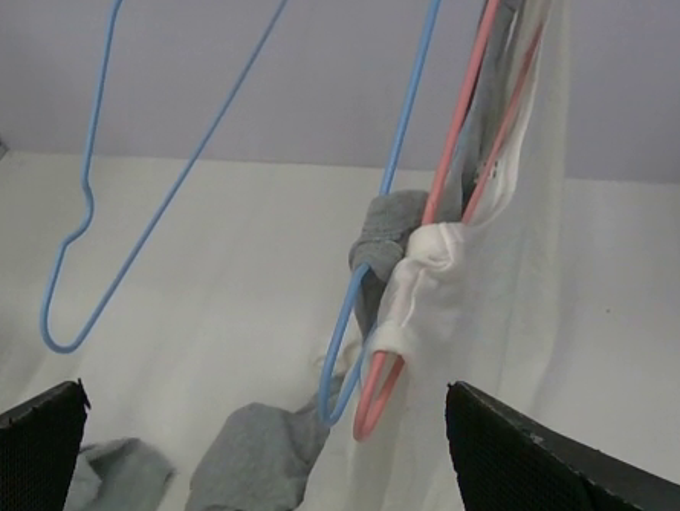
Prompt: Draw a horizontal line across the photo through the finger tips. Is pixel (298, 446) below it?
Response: yes

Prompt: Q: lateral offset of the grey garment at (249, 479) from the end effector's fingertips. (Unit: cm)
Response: left: 1.7

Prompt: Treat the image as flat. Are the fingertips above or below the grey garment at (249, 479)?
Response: above

